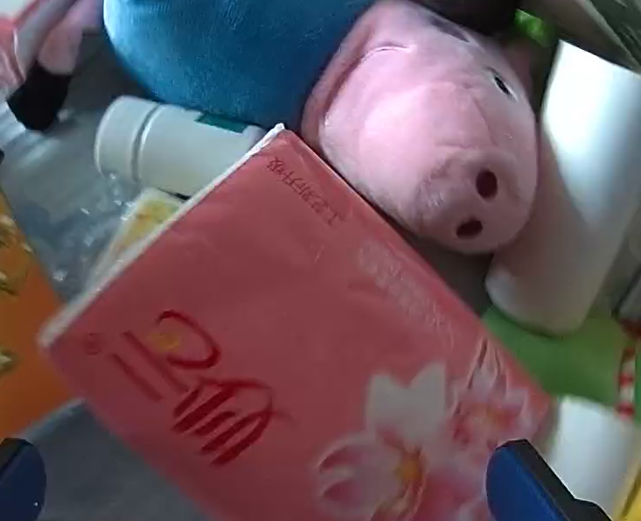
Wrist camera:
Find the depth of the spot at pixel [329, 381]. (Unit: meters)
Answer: 0.126 m
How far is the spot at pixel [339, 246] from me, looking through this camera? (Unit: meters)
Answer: 0.135 m
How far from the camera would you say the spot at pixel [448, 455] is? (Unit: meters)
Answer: 0.129 m
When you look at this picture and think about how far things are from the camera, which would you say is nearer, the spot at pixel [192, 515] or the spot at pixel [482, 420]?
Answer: The spot at pixel [482, 420]
